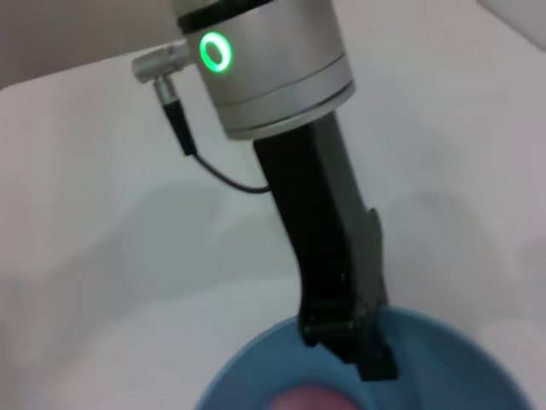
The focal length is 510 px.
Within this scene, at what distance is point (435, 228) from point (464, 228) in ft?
0.07

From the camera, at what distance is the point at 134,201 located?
48.7 cm

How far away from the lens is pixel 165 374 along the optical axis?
362 mm

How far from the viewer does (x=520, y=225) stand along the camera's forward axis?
0.40 meters

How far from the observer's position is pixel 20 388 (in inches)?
15.06

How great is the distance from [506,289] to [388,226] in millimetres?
96

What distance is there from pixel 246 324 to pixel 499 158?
260mm

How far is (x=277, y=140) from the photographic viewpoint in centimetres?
21.3

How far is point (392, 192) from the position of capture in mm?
438

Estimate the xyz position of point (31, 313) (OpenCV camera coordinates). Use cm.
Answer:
(-20.1, 8.7, 42.3)

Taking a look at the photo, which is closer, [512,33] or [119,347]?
[119,347]

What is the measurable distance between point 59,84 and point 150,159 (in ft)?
0.69

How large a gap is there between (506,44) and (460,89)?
86 mm

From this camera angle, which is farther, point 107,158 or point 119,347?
point 107,158

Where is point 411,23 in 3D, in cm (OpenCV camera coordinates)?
(15.3, -21.0, 60.0)

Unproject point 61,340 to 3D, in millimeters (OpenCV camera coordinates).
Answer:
(-167, 103, 402)

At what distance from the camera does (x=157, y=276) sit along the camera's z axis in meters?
0.42

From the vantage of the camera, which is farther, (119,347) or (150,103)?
(150,103)

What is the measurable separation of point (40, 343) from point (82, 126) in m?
0.26

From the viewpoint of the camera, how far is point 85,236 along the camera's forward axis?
0.47 metres

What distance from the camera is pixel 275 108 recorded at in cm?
20.6
